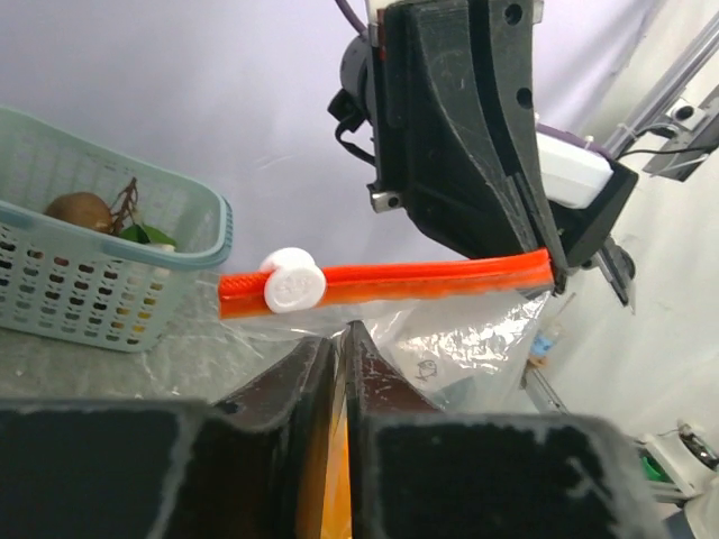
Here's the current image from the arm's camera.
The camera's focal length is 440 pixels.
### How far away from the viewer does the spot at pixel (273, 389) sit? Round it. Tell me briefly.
It's roughly 0.09 metres from the lens.

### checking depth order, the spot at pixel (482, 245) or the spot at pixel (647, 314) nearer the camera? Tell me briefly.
Closer: the spot at pixel (482, 245)

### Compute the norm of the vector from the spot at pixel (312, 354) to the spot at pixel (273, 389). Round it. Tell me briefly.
About 0.02 metres.

